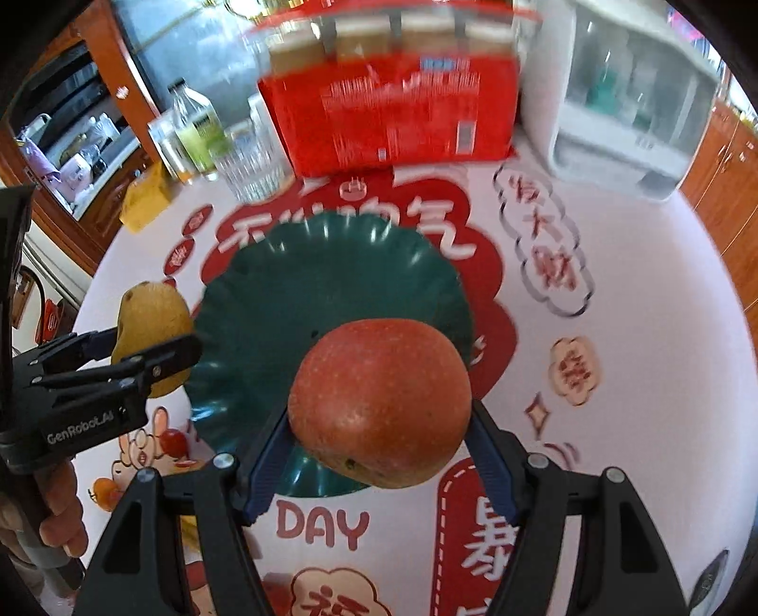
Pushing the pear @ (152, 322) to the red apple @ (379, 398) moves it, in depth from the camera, closer
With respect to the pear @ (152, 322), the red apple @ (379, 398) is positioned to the right in the frame.
